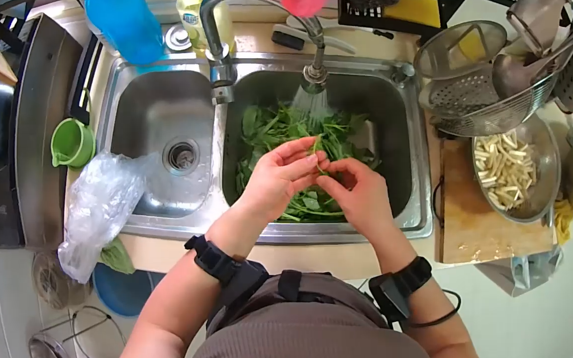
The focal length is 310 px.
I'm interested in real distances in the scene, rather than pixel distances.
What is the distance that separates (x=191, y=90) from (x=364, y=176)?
1.775ft

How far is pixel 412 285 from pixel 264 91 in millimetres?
621

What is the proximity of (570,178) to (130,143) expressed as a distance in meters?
1.254

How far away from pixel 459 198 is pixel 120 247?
746 millimetres

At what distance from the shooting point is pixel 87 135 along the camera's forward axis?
1.908ft

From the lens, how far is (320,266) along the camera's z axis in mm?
550

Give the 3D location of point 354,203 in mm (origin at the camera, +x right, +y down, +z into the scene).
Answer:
(91, 34, 408)

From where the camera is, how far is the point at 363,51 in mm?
661

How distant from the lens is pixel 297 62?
669 millimetres

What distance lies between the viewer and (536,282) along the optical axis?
0.690 m

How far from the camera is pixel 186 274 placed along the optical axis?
1.193ft

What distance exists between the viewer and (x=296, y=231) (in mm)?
589

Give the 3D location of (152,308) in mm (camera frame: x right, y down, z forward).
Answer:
(-174, 168, 341)

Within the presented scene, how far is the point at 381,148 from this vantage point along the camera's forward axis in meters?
0.777

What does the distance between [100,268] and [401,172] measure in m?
1.269

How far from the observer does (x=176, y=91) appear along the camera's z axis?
0.746 m

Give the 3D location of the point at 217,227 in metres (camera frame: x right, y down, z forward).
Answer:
(-0.090, 0.063, 0.388)

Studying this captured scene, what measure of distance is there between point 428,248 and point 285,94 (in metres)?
0.544
